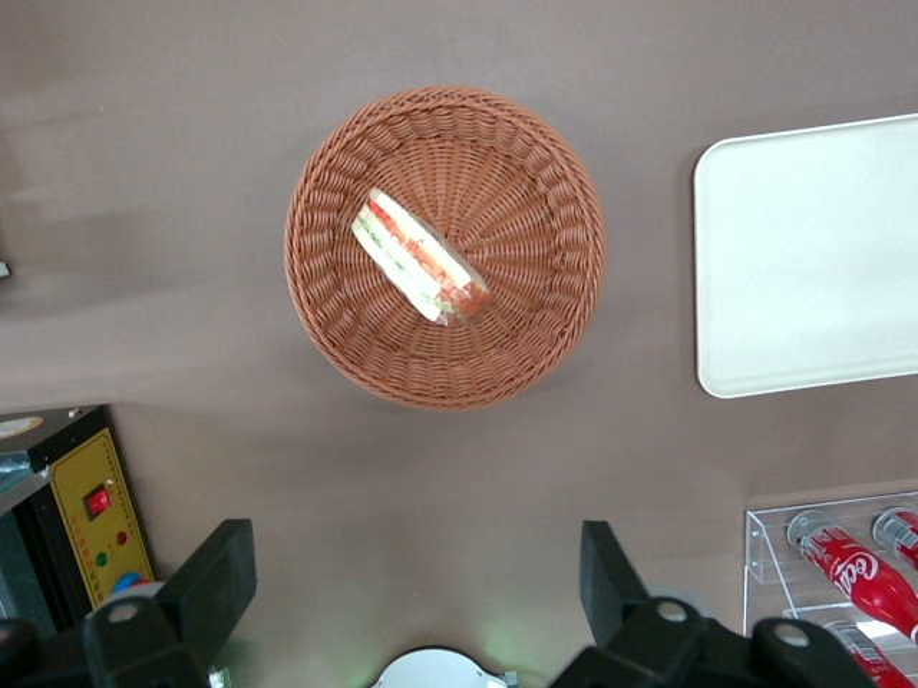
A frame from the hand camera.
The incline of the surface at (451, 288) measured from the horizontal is 24°.
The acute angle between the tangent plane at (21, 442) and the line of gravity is 1°.
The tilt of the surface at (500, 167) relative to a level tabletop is 5°.
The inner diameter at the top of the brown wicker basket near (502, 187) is 27.4 centimeters.
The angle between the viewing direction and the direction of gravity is 15°.
